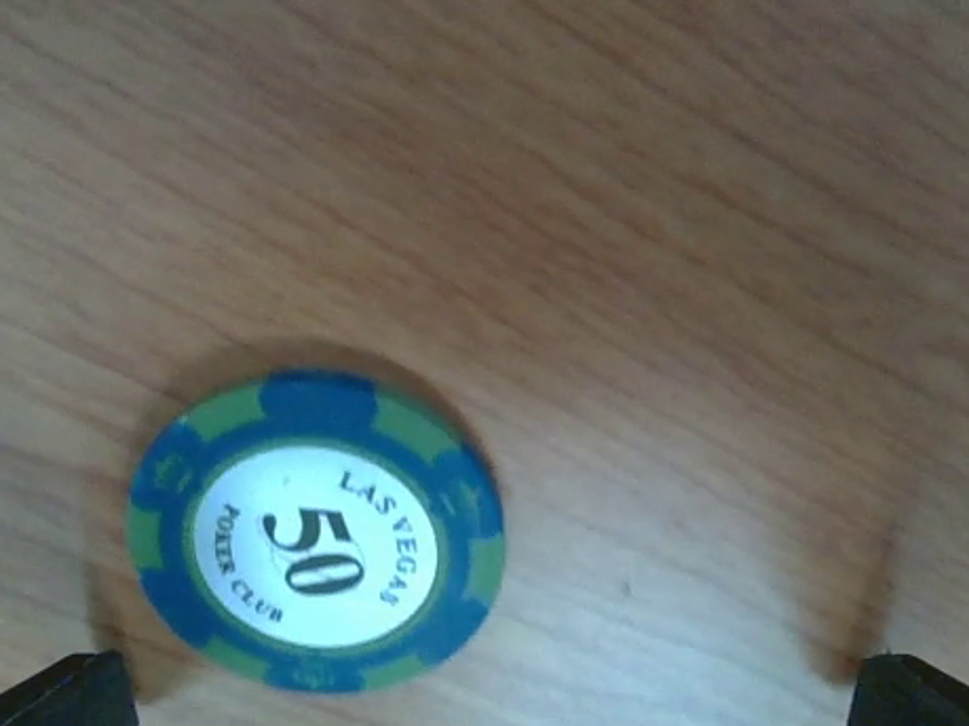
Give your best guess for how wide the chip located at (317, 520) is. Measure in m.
roughly 0.039 m
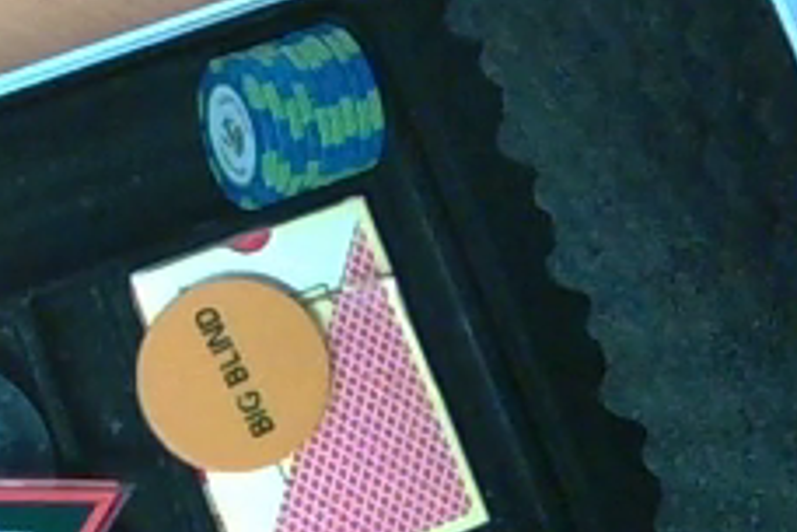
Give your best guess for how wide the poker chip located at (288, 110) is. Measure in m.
roughly 0.048 m
